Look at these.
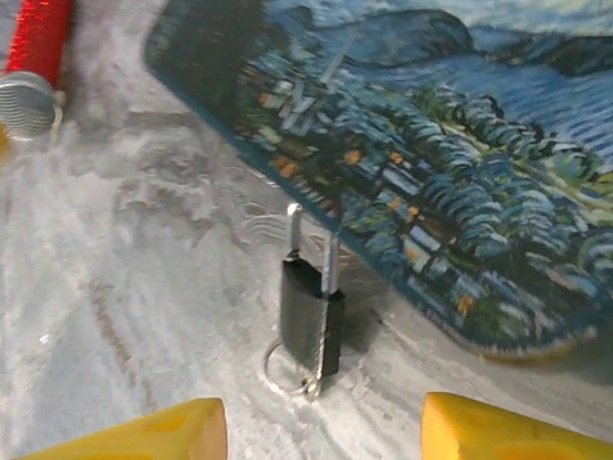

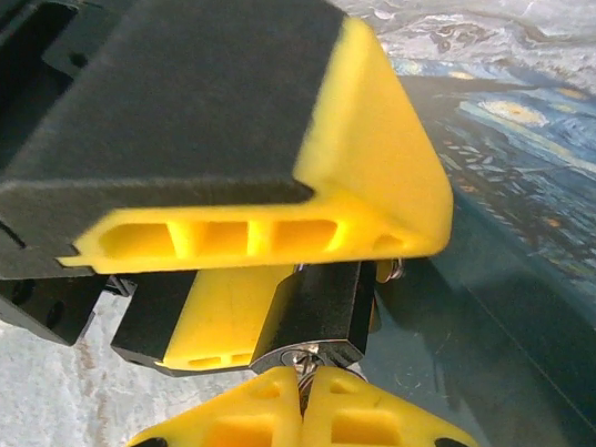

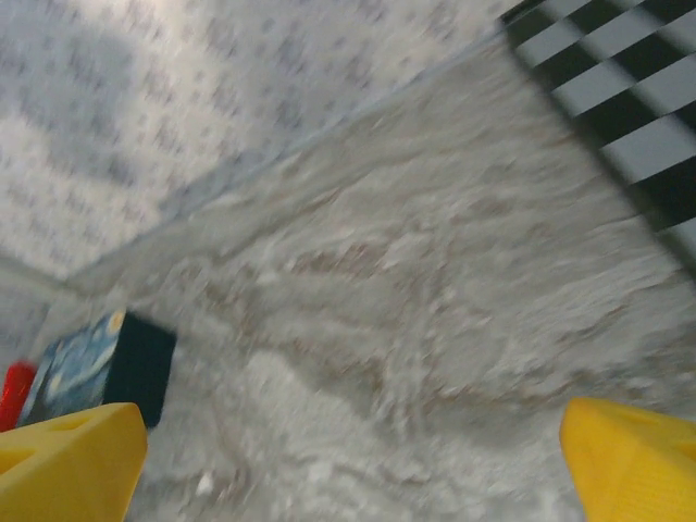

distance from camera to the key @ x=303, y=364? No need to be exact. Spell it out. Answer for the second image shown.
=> ten centimetres
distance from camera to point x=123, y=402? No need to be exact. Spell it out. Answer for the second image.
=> twenty-two centimetres
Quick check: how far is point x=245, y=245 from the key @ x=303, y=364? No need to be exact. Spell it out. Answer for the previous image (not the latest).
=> four centimetres
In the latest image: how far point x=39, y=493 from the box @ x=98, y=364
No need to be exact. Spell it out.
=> forty-seven centimetres
